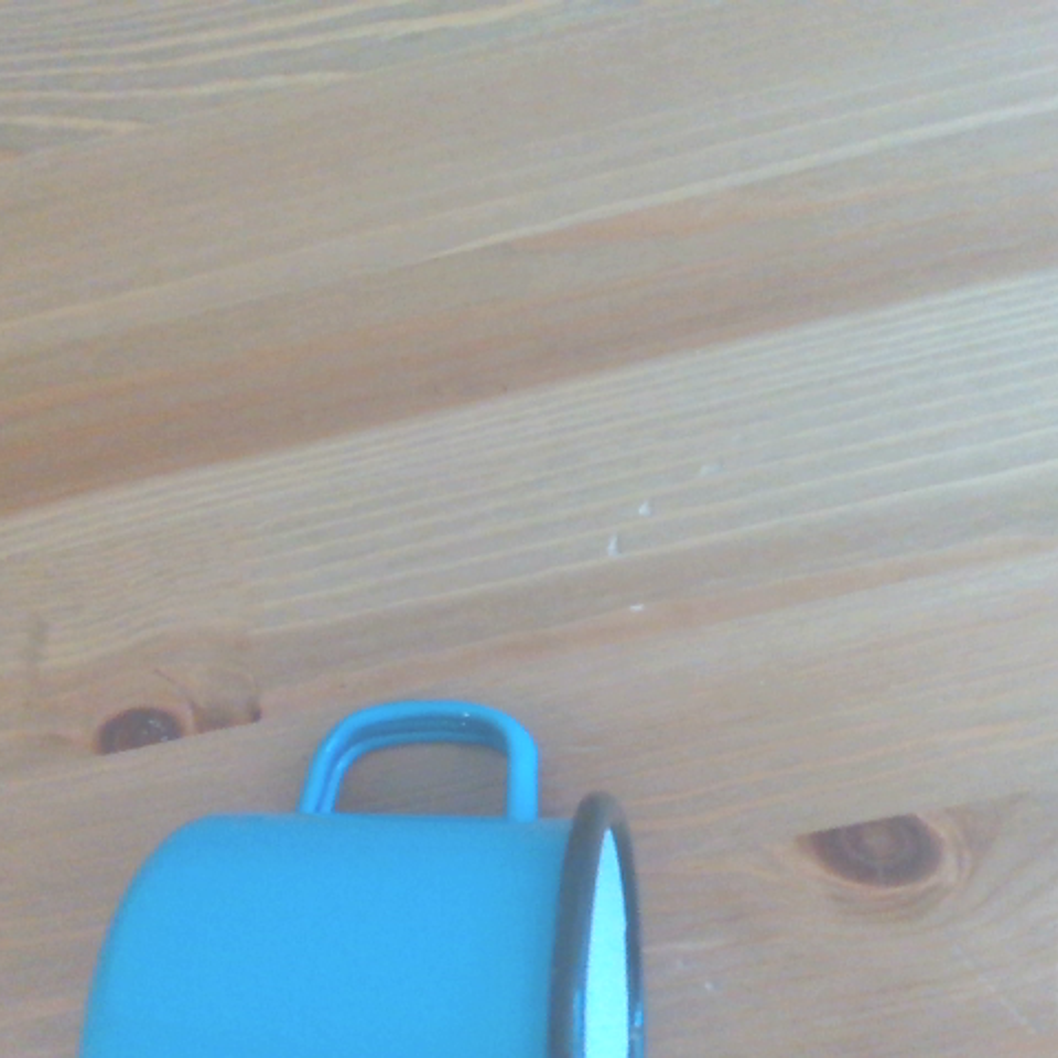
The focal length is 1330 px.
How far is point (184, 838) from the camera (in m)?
0.231
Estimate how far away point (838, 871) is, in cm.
27.3
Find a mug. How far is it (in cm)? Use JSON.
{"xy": [358, 940], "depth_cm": 20.7}
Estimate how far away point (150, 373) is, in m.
0.300
